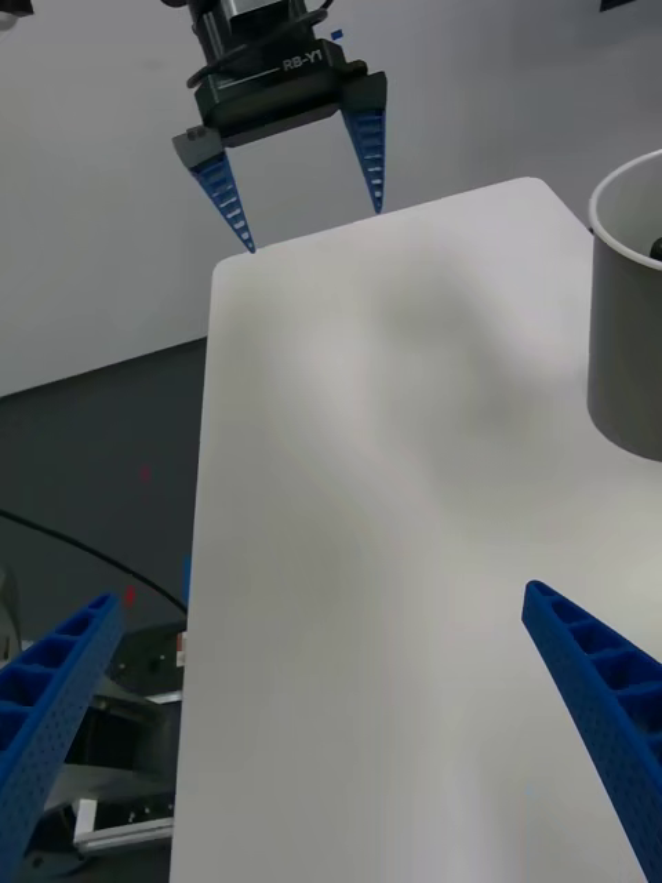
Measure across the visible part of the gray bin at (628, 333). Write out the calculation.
True size ≈ 26.7 cm
Opposite edges: (624, 164), (624, 449)
Apparent size = 449 − 164 = 285 px
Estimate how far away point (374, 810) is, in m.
0.399
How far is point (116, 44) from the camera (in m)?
1.404
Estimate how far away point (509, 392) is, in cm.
64.2
